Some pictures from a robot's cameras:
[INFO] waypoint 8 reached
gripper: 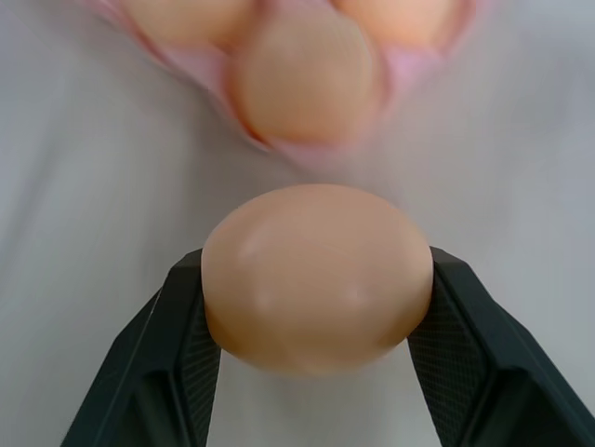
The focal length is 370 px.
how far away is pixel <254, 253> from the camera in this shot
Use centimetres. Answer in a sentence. From the viewpoint of this photo, pixel <254, 253> is 6.9 centimetres away.
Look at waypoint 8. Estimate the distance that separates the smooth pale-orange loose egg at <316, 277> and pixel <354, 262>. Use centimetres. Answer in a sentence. As the crow flies, the smooth pale-orange loose egg at <316, 277> to pixel <354, 262> is 0.8 centimetres.
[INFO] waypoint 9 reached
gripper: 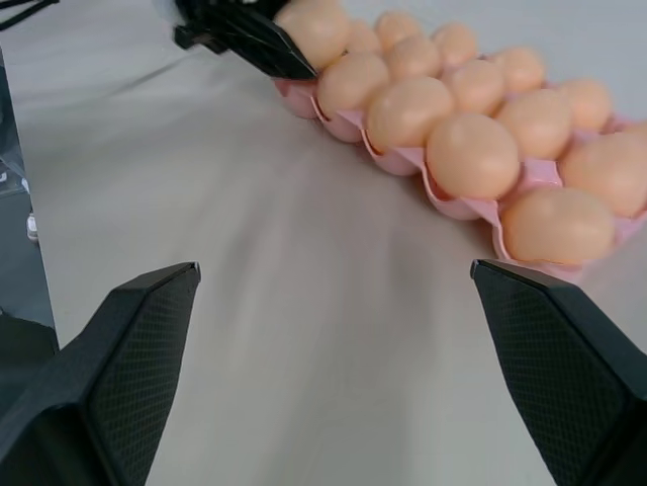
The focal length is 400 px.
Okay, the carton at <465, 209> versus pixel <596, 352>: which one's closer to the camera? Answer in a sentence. When the carton at <465, 209> and pixel <596, 352> are compared by distance to the camera, the closer is pixel <596, 352>.
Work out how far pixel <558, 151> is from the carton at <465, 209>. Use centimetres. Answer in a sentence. The distance of pixel <558, 151> from the carton at <465, 209> is about 5.9 centimetres.
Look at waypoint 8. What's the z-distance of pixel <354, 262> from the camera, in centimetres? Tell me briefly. Measured from the camera, pixel <354, 262> is 6.9 centimetres away.
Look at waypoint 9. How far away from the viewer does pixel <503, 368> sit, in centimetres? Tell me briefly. The camera sees pixel <503, 368> at a depth of 9.0 centimetres.
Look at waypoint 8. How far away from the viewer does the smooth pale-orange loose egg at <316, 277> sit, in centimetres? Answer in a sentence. The smooth pale-orange loose egg at <316, 277> has a depth from the camera of 6.7 centimetres.
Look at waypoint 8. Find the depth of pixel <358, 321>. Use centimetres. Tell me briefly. Pixel <358, 321> has a depth from the camera of 6.7 centimetres.
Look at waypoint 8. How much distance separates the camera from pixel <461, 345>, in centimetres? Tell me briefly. The z-distance from the camera to pixel <461, 345> is 6.3 centimetres.
